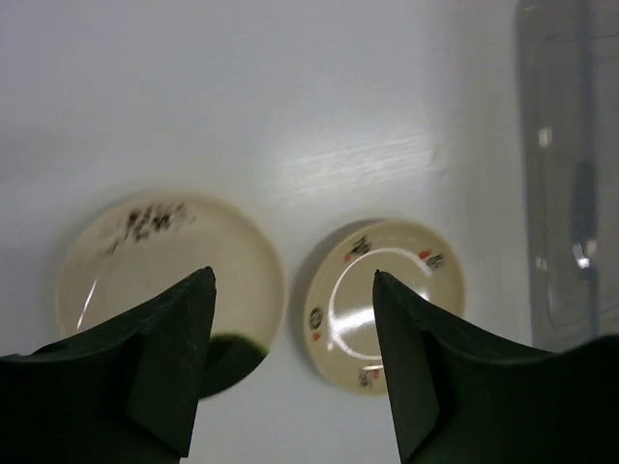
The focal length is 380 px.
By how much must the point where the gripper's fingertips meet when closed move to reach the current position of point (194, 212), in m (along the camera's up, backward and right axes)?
(0.033, -0.117, -0.076)

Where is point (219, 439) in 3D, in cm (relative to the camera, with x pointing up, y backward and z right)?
(-16.5, -30.0, -7.5)

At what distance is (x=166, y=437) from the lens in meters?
0.098

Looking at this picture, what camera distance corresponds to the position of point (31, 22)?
0.738 feet

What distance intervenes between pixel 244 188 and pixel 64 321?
14.9 cm

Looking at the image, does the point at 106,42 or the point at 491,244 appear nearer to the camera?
the point at 106,42

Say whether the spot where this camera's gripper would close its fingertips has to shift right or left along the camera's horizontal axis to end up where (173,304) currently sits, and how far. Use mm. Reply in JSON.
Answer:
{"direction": "left", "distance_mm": 32}

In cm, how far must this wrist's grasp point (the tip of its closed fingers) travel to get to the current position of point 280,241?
14.5

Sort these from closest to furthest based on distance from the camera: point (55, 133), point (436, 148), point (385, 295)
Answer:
1. point (385, 295)
2. point (55, 133)
3. point (436, 148)

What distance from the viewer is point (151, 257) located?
10.41 inches

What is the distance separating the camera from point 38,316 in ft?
0.813

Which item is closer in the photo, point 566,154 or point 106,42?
point 106,42

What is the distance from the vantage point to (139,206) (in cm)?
24.9

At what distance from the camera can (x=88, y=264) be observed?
248mm

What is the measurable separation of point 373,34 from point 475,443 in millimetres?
296

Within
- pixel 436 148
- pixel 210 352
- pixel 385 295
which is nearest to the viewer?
pixel 385 295

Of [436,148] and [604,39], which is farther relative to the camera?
[604,39]

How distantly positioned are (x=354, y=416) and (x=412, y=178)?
216mm

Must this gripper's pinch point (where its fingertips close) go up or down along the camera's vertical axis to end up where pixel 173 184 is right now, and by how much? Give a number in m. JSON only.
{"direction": "up", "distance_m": 0.052}

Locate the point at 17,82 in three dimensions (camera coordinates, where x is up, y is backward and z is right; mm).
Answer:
(91, -227, -178)

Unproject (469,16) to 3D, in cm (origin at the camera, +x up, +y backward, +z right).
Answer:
(18.1, -31.6, 13.2)

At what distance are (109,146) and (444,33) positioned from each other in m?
0.273

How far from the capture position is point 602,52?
1.201 ft

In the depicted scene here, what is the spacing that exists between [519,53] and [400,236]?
198mm

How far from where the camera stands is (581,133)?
37.3 centimetres

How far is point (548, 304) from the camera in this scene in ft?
1.290

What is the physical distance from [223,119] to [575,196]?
0.353 meters
